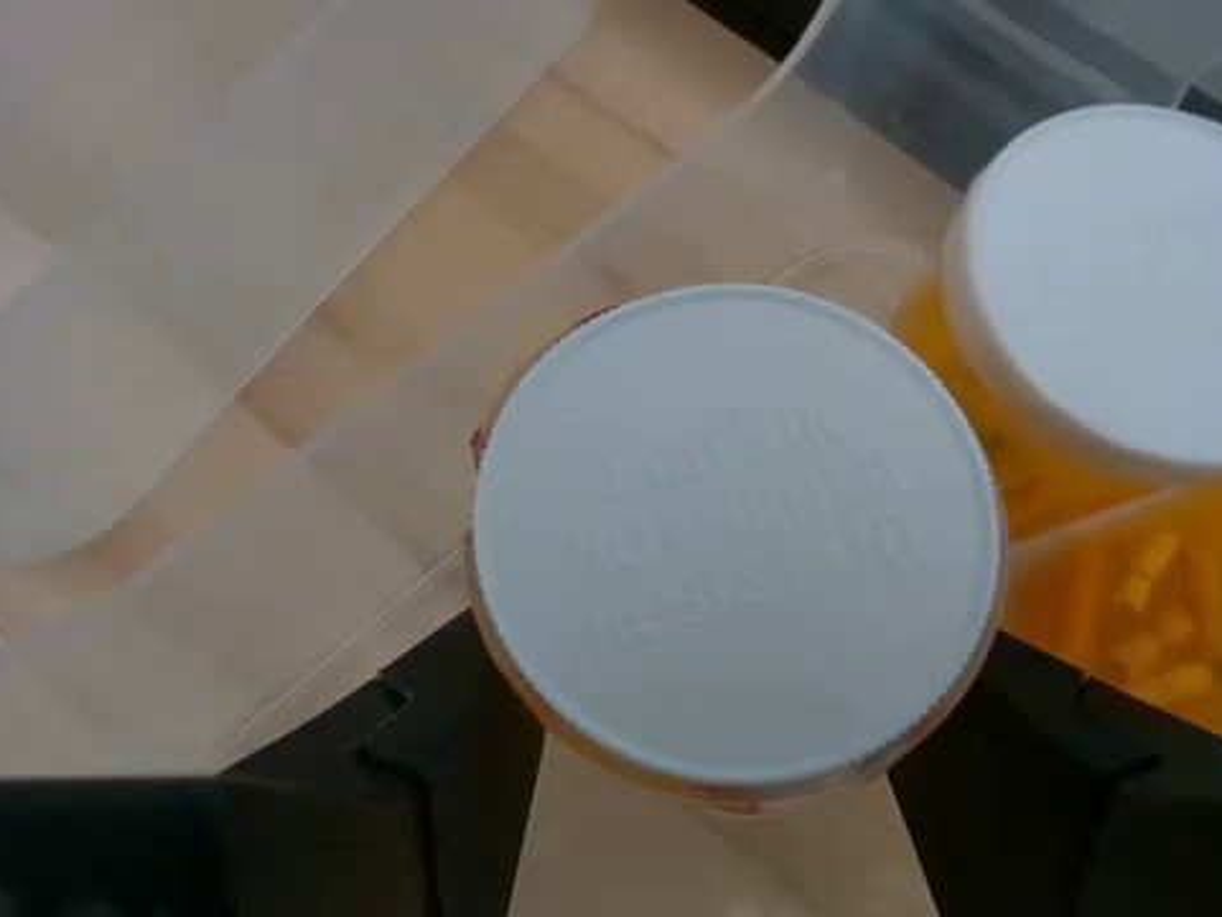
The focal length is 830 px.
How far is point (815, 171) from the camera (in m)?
0.17
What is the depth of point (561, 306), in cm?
16.4
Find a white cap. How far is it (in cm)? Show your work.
Location: (739, 531)
Edges: (477, 505), (998, 570)
Apparent span = √((998 − 477)² + (570 − 505)²) = 525 px
Actual span ≈ 4.3 cm
Distance from the camera = focal length × actual span ÷ apparent span = 830 × 4.3 ÷ 525 = 6.8 cm
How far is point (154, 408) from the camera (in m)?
0.15
